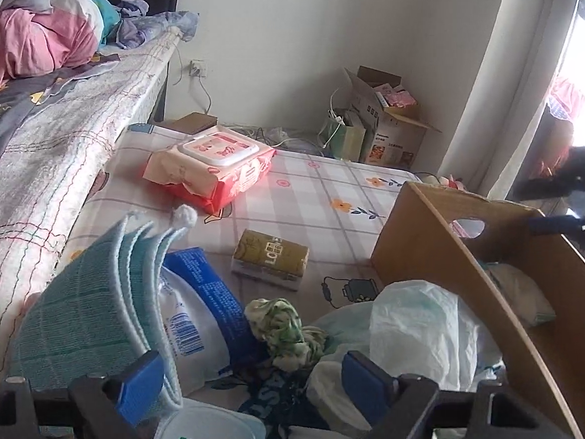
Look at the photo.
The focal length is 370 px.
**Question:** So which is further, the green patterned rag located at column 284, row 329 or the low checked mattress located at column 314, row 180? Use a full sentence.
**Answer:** In this photo, of the green patterned rag located at column 284, row 329 and the low checked mattress located at column 314, row 180, the more distant one is the low checked mattress.

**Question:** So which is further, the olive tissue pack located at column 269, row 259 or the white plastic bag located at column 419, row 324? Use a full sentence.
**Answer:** In this photo, of the olive tissue pack located at column 269, row 259 and the white plastic bag located at column 419, row 324, the more distant one is the olive tissue pack.

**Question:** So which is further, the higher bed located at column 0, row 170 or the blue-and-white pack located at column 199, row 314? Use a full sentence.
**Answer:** In this photo, of the higher bed located at column 0, row 170 and the blue-and-white pack located at column 199, row 314, the more distant one is the higher bed.

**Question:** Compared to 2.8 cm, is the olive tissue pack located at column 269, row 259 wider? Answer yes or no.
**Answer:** Yes

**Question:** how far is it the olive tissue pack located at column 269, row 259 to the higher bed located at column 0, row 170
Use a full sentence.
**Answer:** The actual distance between the olive tissue pack located at column 269, row 259 and the higher bed located at column 0, row 170 is close to 38.4 cm.

